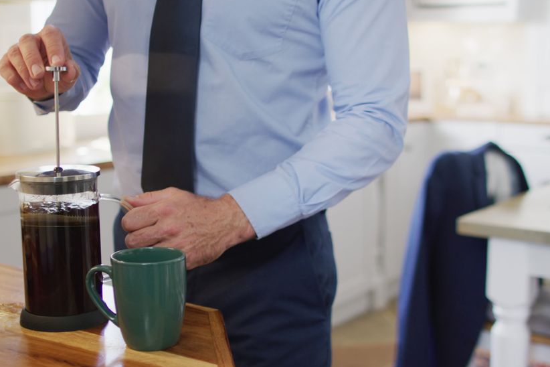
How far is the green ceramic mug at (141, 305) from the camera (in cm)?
75.5
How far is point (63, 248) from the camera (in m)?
0.803
